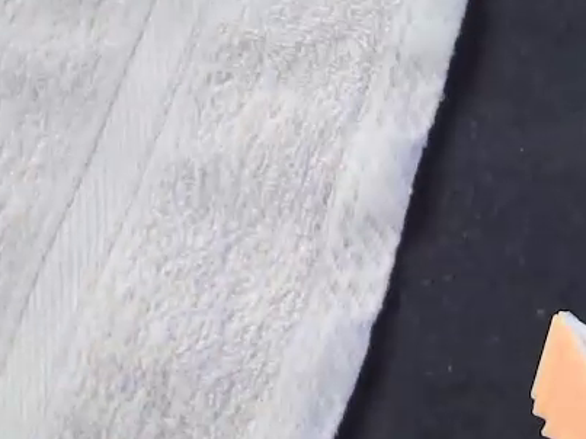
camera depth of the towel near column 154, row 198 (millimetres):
211
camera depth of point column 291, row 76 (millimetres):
214
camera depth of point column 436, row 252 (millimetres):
198
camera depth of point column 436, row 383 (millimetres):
190
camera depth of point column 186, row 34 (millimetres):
223
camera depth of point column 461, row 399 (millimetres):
188
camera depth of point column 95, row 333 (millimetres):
203
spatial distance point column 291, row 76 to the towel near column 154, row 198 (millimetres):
49
